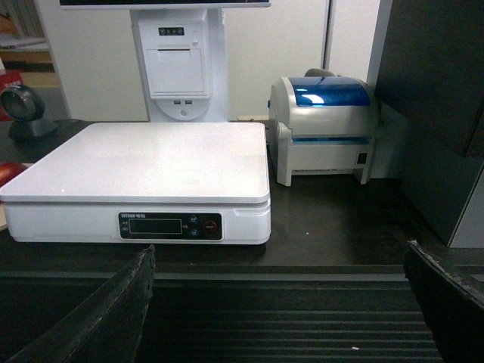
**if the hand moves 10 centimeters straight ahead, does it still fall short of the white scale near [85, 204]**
Yes.

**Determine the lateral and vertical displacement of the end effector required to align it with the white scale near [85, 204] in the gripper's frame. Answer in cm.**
Left: 21.8 centimeters, then down: 14.1 centimeters.

